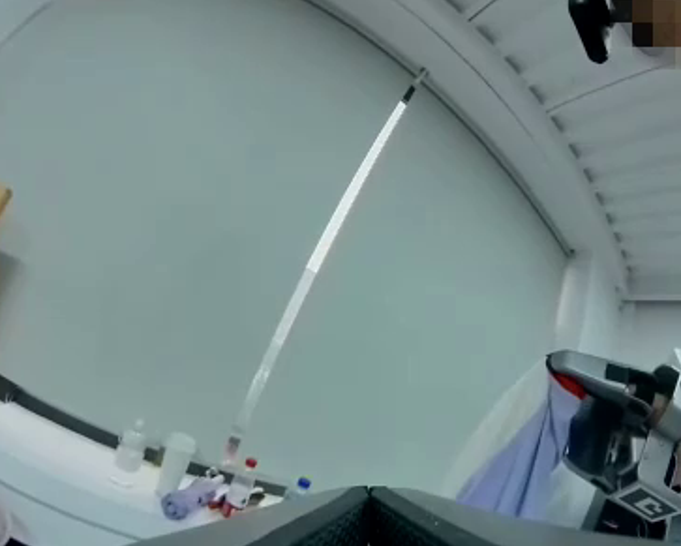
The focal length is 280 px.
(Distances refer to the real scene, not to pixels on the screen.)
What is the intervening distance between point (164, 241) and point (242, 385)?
0.553 meters

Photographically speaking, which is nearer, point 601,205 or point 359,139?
point 359,139

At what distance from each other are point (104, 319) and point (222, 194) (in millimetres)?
571

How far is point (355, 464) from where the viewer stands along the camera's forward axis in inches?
38.94

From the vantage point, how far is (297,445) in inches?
36.14

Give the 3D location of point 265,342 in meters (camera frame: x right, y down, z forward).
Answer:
(-0.266, 0.234, 0.958)

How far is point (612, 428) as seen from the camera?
166 millimetres

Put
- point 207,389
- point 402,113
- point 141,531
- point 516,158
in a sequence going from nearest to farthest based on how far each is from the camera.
1. point 141,531
2. point 207,389
3. point 402,113
4. point 516,158

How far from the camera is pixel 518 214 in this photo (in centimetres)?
178.2

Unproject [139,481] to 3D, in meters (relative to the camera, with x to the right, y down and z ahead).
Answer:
(-0.654, 0.599, 0.631)

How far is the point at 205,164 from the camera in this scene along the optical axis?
0.997 metres

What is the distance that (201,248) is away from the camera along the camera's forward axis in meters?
0.939

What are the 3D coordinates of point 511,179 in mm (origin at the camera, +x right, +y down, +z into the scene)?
(1153, -705, 1815)

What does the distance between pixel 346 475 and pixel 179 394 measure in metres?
0.729

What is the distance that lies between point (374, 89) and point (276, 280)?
1.113 metres

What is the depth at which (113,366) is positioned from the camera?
744 mm

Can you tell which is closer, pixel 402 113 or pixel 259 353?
pixel 259 353

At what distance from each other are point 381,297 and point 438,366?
1.493ft

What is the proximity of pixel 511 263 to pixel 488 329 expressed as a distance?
491mm

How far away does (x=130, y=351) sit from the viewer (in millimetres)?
778

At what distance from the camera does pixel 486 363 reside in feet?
4.640

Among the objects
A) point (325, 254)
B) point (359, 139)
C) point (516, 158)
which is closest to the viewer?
point (325, 254)

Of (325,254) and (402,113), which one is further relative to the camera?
(402,113)
